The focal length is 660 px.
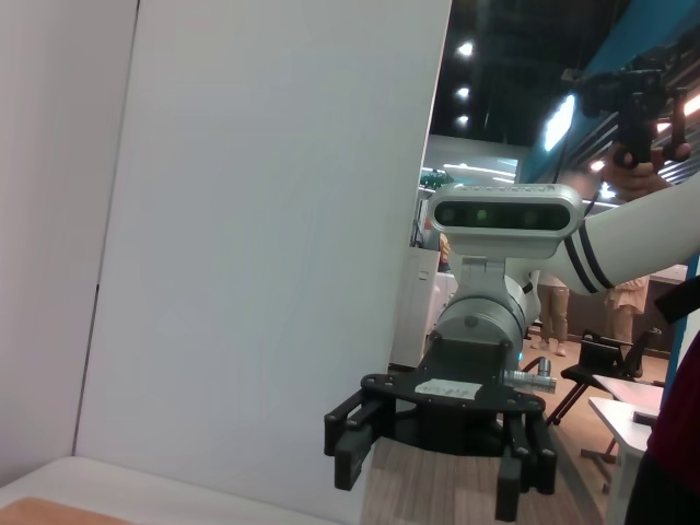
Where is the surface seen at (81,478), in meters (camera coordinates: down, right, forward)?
(0.273, -0.334, 0.860)

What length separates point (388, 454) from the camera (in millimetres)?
2692

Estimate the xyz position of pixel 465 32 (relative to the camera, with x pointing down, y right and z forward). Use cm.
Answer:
(-164.2, 86.1, 471.7)

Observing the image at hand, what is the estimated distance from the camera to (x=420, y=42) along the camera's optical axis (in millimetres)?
777

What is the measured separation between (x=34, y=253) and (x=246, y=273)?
0.249 meters

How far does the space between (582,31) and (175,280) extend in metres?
4.194

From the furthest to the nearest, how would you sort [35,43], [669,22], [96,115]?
[669,22]
[96,115]
[35,43]

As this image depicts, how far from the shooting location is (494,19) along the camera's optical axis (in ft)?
14.683

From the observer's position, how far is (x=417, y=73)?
0.781 meters

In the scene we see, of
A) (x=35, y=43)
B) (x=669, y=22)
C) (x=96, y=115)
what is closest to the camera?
(x=35, y=43)

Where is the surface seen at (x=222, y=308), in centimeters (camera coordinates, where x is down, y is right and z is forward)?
(5.6, -15.6, 86.2)

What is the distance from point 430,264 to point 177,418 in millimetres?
2849

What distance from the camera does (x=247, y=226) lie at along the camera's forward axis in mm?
844

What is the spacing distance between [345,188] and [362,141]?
0.197ft

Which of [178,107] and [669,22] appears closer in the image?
[178,107]

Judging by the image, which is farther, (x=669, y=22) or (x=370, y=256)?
(x=669, y=22)

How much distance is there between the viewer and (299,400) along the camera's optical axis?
0.847m

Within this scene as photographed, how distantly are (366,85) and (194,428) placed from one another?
1.620ft

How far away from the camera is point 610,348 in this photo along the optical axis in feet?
11.083

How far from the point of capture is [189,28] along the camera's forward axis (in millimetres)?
839

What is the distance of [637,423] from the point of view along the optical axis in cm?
181.8

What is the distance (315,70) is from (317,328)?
31.6 centimetres
